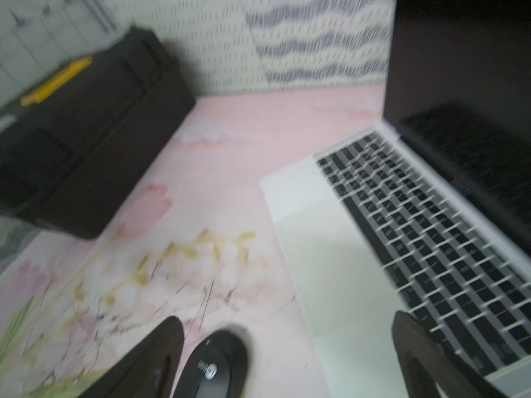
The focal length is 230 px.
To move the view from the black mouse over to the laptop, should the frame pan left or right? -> Right
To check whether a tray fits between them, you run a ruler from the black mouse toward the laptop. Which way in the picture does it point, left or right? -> Right
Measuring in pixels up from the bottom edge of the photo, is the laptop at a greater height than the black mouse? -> Yes
